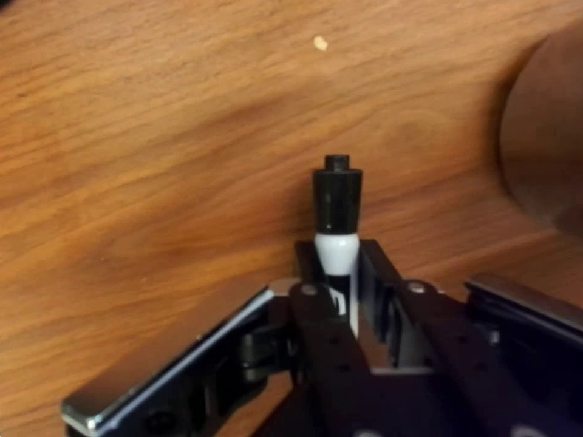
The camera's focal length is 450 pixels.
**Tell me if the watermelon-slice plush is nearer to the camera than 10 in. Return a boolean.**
No watermelon-slice plush in view

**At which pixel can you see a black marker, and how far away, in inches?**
(337, 200), 6.1 in

